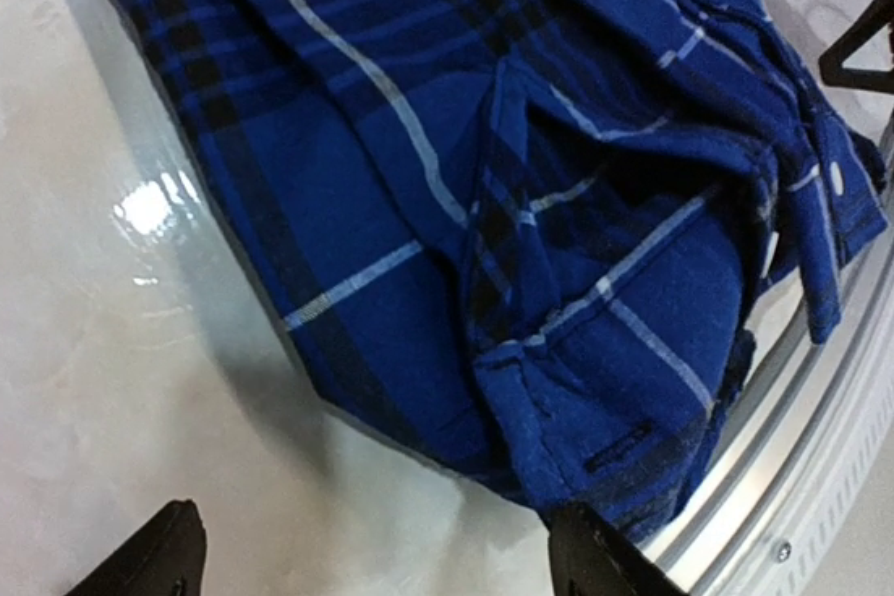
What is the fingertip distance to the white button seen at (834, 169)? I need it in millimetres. 195
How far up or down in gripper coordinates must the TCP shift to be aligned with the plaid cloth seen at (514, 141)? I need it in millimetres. up: 59
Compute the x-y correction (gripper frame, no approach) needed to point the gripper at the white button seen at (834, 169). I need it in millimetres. right: 166, up: 50
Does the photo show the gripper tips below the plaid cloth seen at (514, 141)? yes
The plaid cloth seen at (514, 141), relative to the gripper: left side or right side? right
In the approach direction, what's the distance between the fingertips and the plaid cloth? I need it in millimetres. 56
